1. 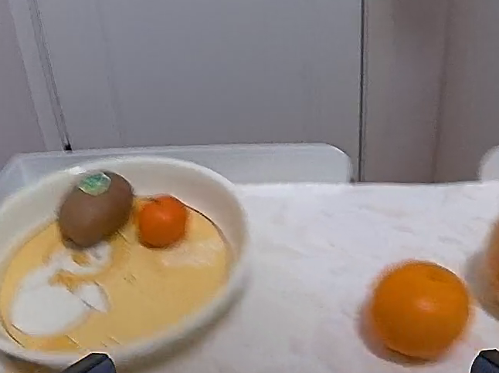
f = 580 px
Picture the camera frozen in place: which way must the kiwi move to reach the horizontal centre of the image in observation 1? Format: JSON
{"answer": "right"}

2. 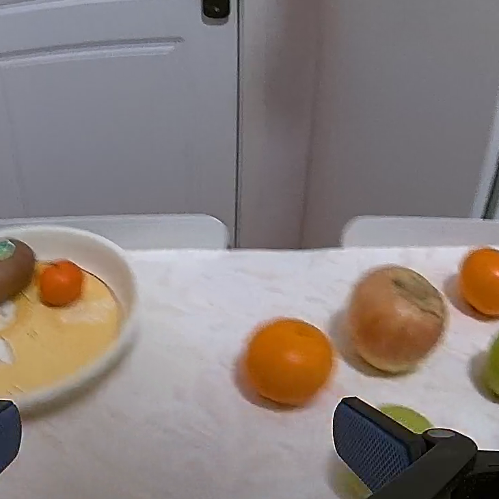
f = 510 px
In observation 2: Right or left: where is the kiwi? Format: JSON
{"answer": "left"}

